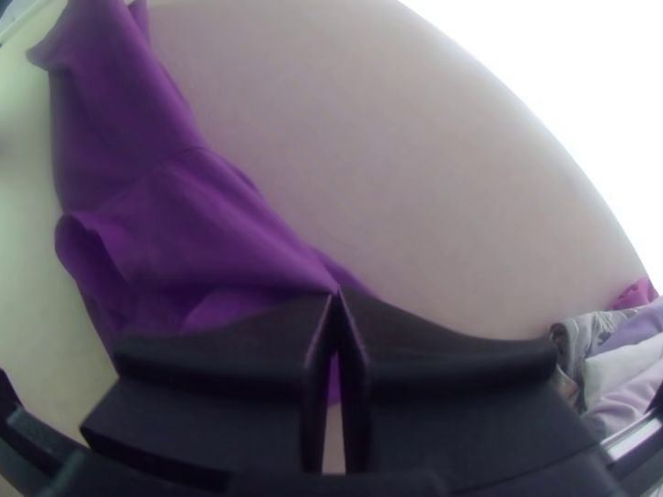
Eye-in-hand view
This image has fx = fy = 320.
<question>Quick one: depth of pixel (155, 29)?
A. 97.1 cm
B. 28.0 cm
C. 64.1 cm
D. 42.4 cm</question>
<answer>B</answer>
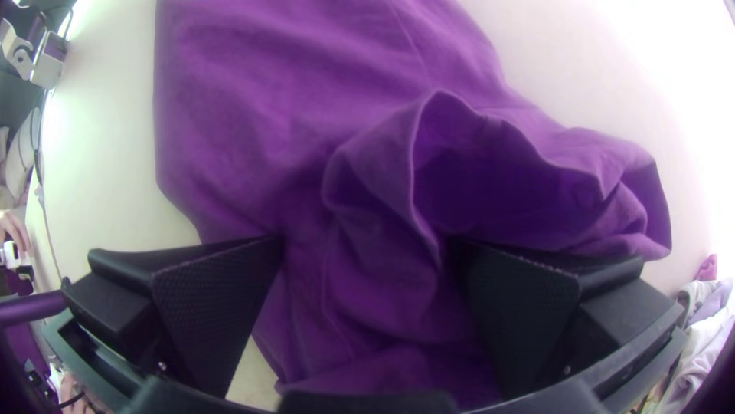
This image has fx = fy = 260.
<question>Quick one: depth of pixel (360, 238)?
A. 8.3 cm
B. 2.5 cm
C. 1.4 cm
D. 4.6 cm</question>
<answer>A</answer>
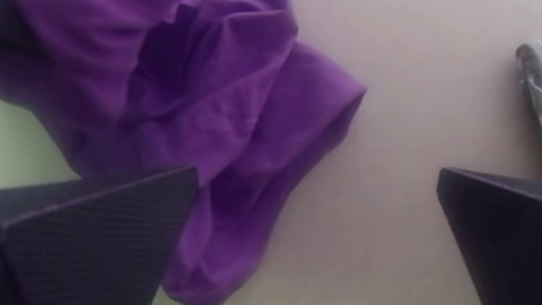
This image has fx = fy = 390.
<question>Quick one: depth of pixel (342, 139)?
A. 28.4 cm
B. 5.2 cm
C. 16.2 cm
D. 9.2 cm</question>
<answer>A</answer>
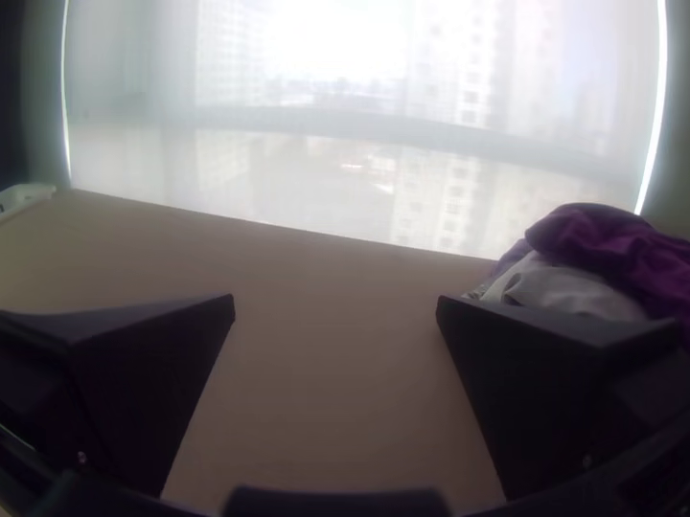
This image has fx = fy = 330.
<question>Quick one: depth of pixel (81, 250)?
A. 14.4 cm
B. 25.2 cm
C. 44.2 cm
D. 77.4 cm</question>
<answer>C</answer>
